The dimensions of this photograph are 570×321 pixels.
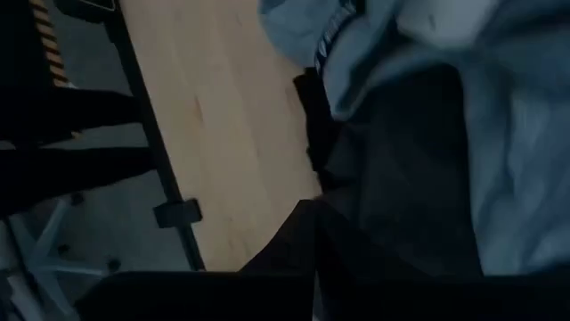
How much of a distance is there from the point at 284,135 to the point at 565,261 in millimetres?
212

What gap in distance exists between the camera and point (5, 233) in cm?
152.3

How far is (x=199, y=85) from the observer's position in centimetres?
29.3

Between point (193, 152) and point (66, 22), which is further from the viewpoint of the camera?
point (66, 22)

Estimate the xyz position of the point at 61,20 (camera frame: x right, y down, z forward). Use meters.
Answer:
(-1.030, -0.652, 1.309)

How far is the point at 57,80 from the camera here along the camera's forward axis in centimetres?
135.9

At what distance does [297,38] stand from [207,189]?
181mm

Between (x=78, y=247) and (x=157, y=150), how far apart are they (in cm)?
157.2

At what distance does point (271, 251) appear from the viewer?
0.07m

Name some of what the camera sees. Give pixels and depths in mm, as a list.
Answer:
- black garment (402,178): 184 mm

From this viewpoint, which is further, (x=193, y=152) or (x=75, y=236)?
(x=75, y=236)

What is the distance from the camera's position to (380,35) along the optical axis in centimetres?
15.1

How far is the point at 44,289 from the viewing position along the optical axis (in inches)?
57.59

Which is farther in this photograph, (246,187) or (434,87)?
(246,187)

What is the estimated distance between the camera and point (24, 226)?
1.48 meters

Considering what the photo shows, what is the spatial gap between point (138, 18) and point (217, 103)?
0.13 metres

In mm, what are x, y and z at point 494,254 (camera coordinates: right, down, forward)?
(121, 53, 163)

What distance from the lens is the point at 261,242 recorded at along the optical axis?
1.000ft
